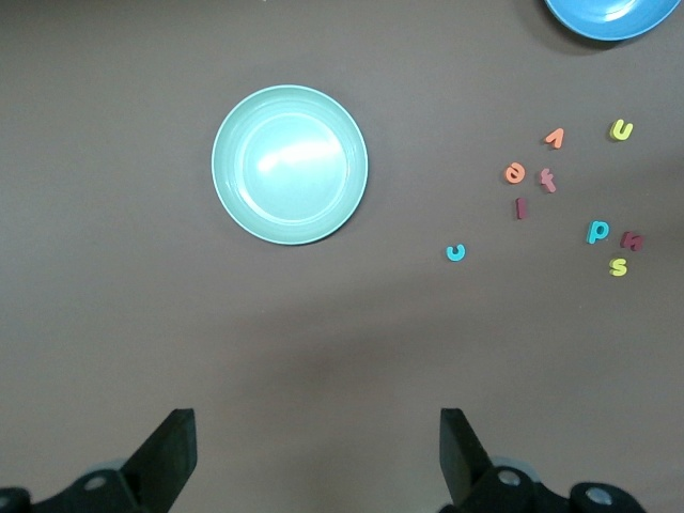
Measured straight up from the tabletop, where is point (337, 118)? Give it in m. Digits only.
0.016

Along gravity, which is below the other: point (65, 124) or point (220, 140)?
point (65, 124)

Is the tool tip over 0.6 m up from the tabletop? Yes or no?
no

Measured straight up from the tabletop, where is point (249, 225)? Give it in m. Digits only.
0.020

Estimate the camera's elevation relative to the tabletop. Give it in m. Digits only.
0.561

